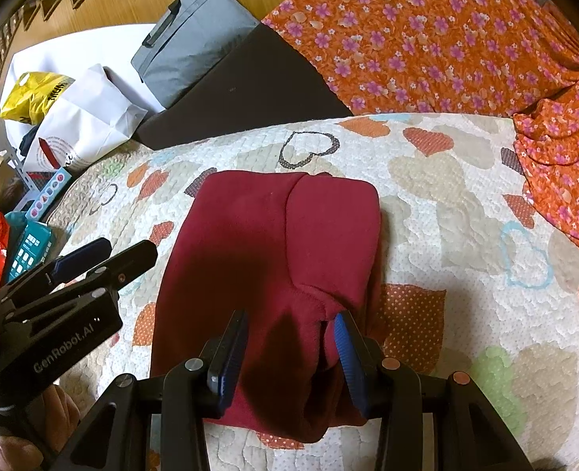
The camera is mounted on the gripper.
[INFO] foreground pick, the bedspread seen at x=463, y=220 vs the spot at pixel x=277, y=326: the spot at pixel x=277, y=326
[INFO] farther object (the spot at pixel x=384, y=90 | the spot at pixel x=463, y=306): the spot at pixel x=384, y=90
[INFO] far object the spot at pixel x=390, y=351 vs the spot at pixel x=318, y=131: the spot at pixel x=318, y=131
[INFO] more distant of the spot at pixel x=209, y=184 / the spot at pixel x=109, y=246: the spot at pixel x=209, y=184
